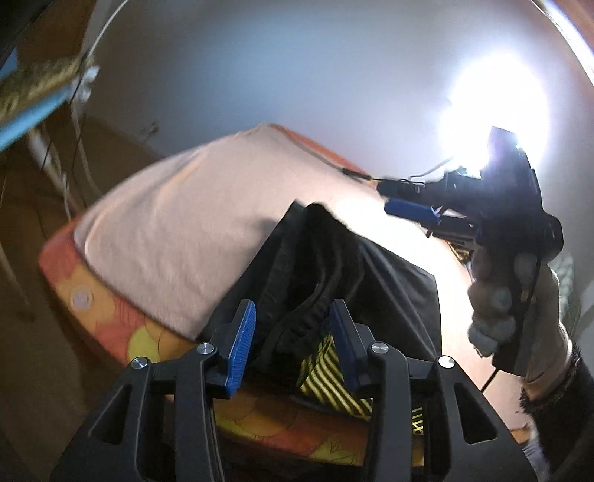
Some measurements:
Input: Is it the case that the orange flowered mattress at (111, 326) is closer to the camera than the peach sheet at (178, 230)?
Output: Yes
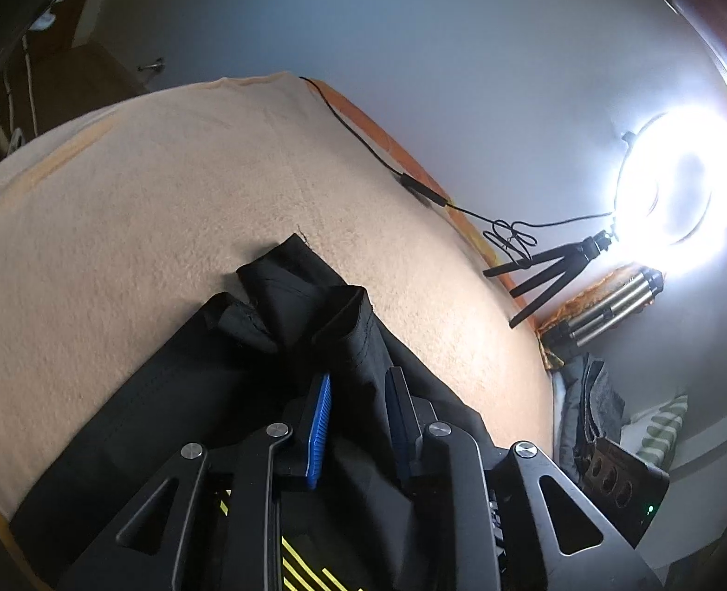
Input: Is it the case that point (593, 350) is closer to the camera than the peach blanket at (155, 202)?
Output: No
